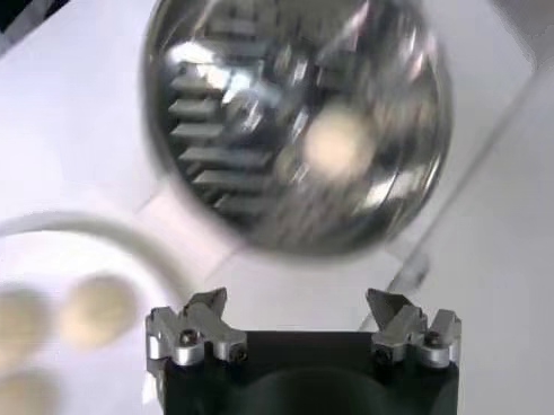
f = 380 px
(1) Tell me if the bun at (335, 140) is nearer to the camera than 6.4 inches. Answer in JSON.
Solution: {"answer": false}
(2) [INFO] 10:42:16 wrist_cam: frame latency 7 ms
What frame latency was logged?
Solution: The logged frame latency was 7 ms.
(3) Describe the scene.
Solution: A gripper with two open jaws hovers over a pale surface. Ahead of it is a shiny round metal container with slots and one pale, round bun-like item inside, and at the left is a white plate holding more of these items. The picture is somewhat blurry.
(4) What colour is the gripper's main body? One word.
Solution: Black
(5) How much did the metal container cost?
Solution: Can't tell from the photo.
